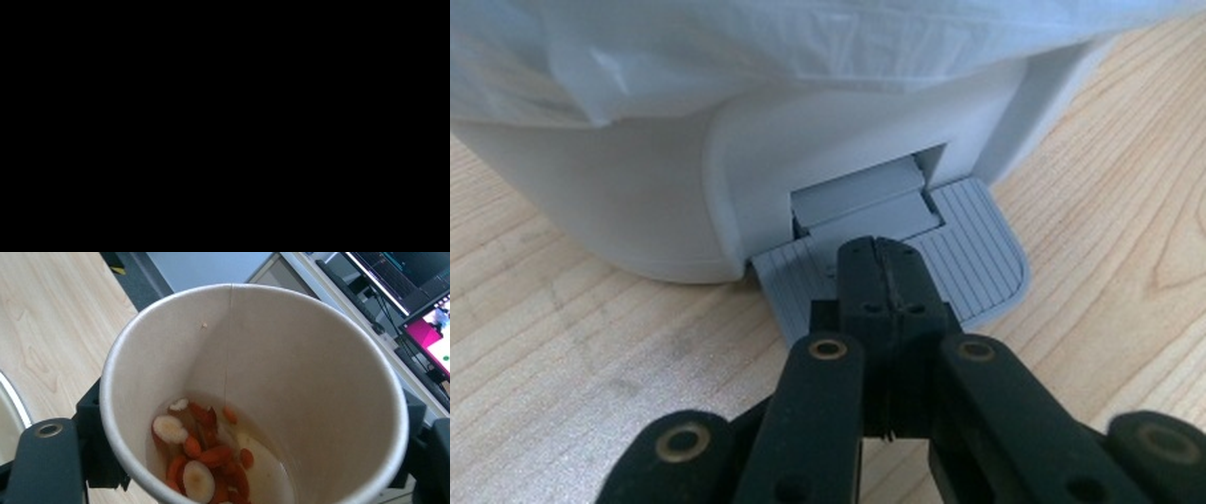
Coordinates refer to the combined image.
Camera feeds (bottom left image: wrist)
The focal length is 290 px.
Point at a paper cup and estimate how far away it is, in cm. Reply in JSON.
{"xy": [257, 392], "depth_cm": 12.6}
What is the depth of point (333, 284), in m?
1.431
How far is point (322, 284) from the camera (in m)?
1.287
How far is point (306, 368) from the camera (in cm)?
10.1
